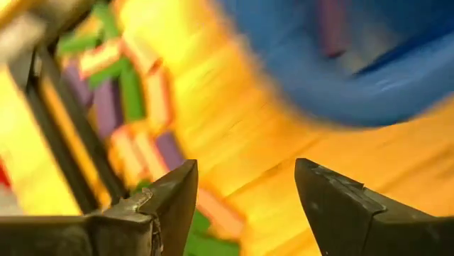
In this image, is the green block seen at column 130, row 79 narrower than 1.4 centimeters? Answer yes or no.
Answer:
No
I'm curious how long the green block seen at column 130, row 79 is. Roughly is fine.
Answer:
Approx. 8 centimeters
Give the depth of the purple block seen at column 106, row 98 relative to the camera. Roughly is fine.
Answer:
Approx. 34 centimeters
